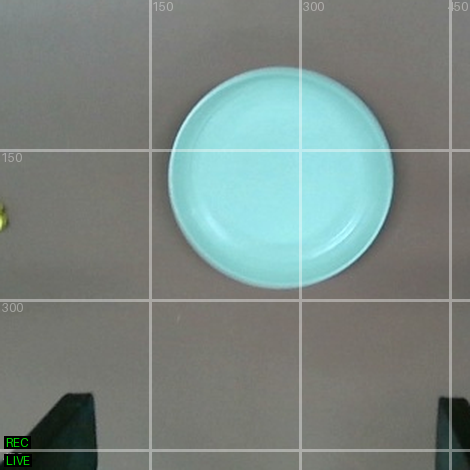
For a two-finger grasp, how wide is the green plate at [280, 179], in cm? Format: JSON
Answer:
{"result_cm": 20.1}
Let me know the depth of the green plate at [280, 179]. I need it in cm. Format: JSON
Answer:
{"result_cm": 53.5}
